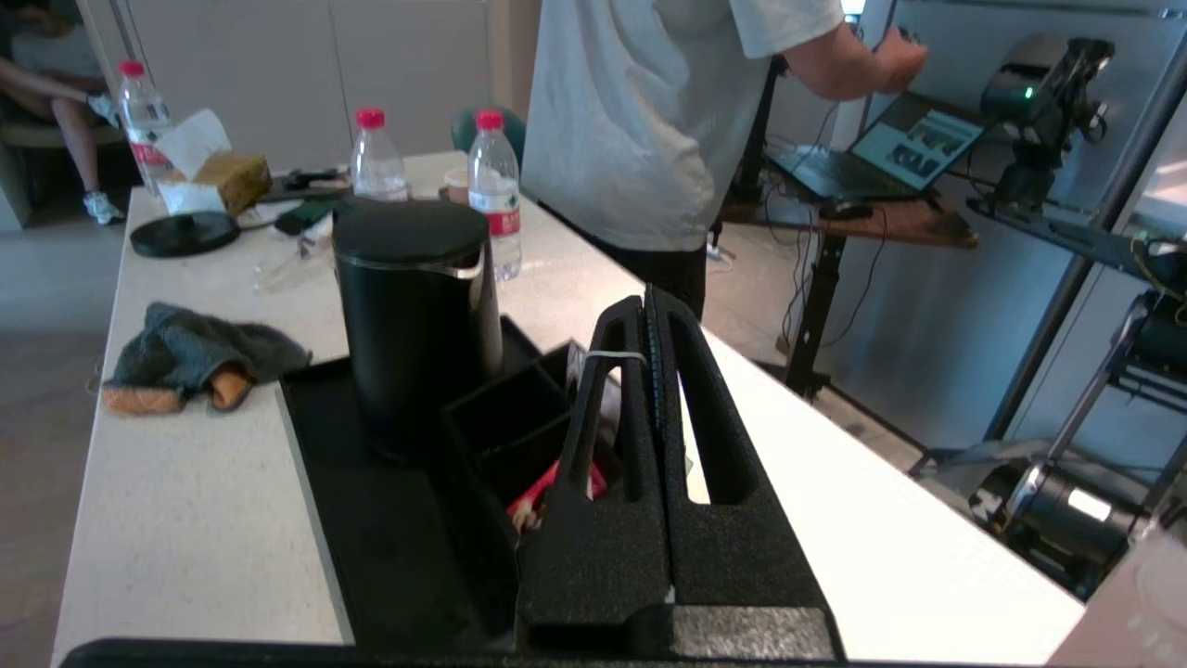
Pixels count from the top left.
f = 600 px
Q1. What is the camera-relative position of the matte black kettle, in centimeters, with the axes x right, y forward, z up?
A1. -13.3, 42.8, 6.6

